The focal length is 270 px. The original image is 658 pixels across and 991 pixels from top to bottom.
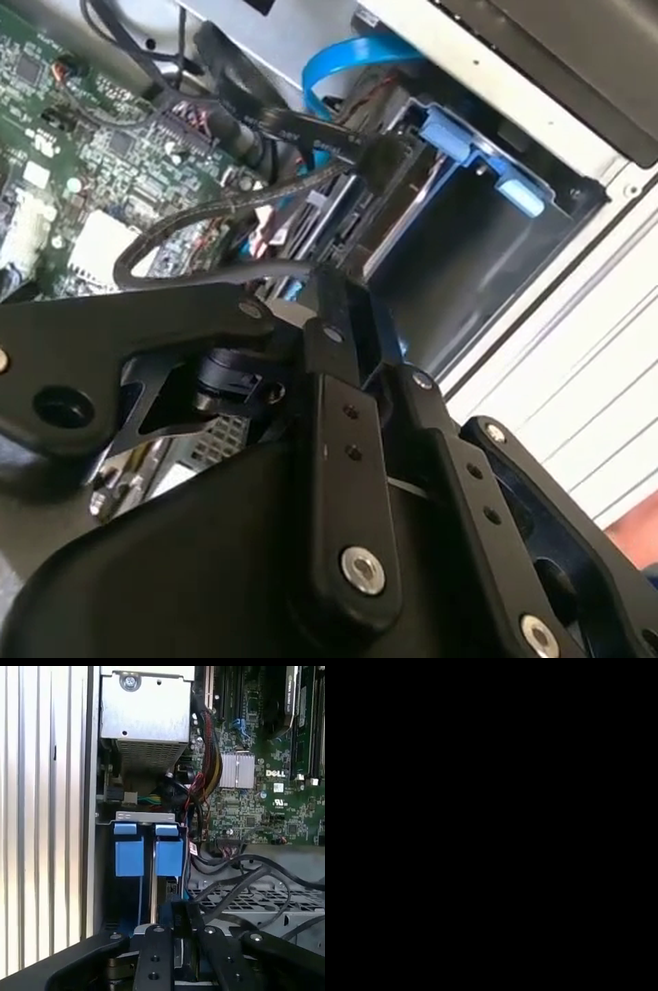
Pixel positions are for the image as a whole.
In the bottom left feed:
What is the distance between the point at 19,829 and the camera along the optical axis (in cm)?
33.3

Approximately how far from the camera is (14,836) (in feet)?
1.090

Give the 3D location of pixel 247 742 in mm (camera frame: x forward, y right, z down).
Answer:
(341, 107, -108)

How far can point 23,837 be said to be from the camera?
0.334 metres

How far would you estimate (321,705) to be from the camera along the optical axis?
1.143ft

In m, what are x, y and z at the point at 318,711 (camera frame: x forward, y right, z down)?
(0.347, 0.200, -0.150)

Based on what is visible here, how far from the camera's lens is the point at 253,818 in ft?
1.135

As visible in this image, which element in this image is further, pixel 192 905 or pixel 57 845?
pixel 57 845

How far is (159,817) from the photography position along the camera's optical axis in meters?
0.198

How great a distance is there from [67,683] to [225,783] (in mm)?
239

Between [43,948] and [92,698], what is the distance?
0.309m

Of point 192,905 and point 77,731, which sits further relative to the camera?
point 77,731

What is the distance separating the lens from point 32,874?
0.336 m

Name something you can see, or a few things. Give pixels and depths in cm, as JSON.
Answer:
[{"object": "disk", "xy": [153, 883], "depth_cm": 20.7}]

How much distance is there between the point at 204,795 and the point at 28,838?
22.6 cm

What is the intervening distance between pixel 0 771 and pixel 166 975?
344 mm

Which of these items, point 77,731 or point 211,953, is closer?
point 211,953

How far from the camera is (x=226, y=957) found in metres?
0.087
